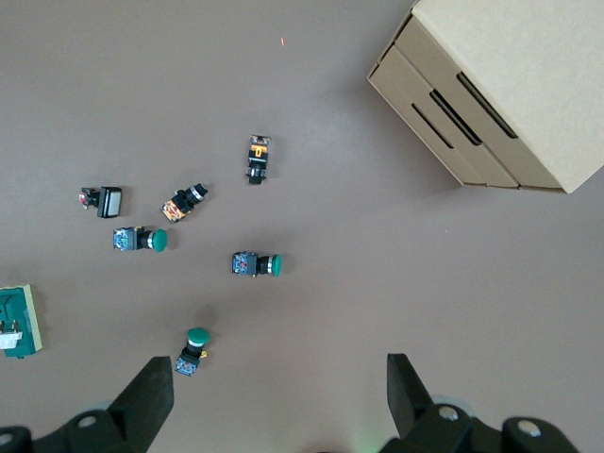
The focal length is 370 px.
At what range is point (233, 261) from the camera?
61.0cm

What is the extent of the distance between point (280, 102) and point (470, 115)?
0.992 ft

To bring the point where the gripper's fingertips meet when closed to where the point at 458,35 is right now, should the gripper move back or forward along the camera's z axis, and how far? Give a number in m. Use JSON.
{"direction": "forward", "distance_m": 0.179}

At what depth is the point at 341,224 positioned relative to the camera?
62.3cm

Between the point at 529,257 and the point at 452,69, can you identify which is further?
the point at 529,257

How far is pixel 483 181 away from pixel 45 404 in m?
0.850

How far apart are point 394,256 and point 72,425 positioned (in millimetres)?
575

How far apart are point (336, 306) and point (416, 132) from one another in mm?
324

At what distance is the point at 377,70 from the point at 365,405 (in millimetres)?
577

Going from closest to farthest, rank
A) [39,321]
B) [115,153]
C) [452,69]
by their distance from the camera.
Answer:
[452,69]
[115,153]
[39,321]

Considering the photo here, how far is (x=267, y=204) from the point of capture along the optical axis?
61.7 centimetres

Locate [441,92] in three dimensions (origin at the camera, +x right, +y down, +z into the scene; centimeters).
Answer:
(15.9, -15.6, 42.1)

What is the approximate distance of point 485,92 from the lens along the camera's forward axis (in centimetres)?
35.1

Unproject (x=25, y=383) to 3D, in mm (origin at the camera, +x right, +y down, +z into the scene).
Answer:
(-513, 286, 665)

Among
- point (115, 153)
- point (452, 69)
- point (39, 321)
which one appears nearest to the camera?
point (452, 69)

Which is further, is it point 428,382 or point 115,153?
point 428,382

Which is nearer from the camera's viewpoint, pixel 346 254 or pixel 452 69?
pixel 452 69

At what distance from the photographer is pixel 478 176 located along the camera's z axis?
523 mm

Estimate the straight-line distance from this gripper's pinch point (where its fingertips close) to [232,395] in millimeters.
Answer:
578

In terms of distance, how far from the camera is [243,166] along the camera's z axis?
607mm

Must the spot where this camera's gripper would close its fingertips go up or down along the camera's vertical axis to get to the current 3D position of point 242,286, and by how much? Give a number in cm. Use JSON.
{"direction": "down", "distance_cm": 4.2}

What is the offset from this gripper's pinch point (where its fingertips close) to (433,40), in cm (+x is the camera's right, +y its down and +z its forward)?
(13.5, -24.1, 18.5)

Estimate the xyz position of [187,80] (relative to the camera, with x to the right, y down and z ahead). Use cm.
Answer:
(-18.9, -23.8, 58.6)

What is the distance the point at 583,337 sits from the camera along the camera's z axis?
65.7cm

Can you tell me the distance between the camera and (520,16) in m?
0.340

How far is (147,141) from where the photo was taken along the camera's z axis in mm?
601

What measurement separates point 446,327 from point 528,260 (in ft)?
0.602
